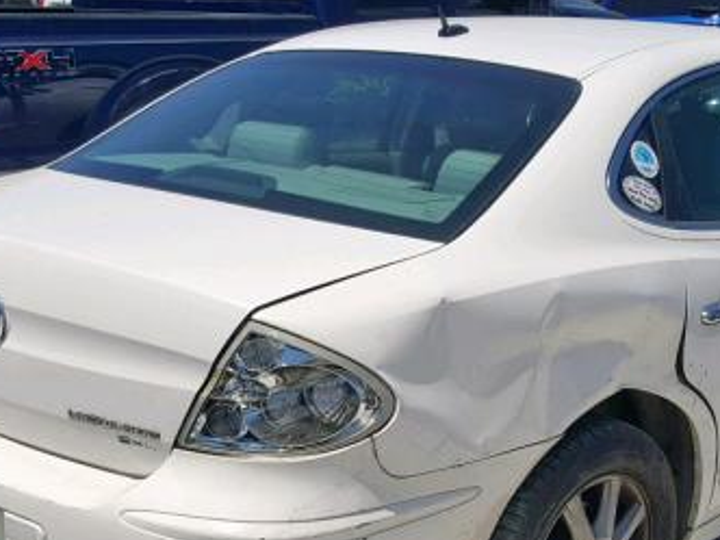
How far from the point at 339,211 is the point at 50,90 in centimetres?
302

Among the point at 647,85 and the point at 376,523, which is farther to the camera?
the point at 647,85

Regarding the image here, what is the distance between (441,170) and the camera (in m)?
3.39

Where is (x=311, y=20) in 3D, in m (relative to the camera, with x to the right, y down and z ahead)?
(-0.25, -1.27, 7.18)

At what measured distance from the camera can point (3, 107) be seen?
5.74 m

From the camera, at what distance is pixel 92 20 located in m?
6.07

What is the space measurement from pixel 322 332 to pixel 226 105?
1485mm

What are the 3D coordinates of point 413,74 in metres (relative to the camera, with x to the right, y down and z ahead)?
(0.14, -0.52, 3.77)

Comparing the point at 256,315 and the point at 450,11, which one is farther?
the point at 450,11

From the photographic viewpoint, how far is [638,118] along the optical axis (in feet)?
11.4

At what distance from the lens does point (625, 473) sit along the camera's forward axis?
10.8ft

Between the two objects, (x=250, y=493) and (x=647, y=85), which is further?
(x=647, y=85)

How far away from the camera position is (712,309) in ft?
11.3

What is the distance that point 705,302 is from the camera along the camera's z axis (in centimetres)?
342

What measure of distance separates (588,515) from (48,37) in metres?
3.55

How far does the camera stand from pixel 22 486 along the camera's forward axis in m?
2.86

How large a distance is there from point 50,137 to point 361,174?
2795 mm

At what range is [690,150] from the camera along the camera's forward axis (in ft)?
11.9

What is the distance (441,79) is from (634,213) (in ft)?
2.23

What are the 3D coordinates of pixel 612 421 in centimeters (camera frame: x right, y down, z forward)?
(60, 36, 326)

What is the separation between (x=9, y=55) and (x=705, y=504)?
3.49m

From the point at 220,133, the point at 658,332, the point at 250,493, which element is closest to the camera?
the point at 250,493

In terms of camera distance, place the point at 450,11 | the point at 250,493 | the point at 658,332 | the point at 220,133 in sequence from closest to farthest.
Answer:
the point at 250,493 < the point at 658,332 < the point at 220,133 < the point at 450,11
